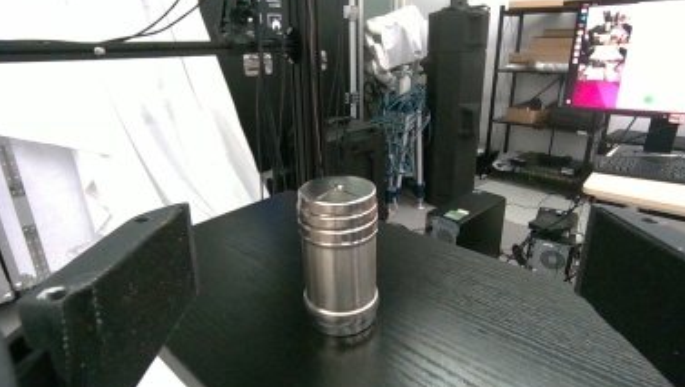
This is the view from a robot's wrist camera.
The canister is how far from the camera? In metres, please.
Maybe 0.2 m.
